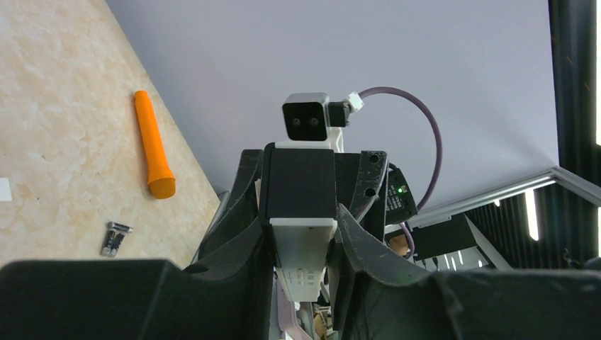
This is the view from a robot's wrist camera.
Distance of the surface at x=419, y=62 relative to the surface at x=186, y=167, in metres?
around 0.637 m

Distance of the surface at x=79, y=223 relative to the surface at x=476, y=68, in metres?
around 0.896 m

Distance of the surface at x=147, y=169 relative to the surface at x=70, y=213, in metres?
around 0.197 m

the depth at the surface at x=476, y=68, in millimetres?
around 777 mm

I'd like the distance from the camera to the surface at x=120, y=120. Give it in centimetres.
around 57.2 cm

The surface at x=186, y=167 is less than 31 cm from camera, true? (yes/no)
no

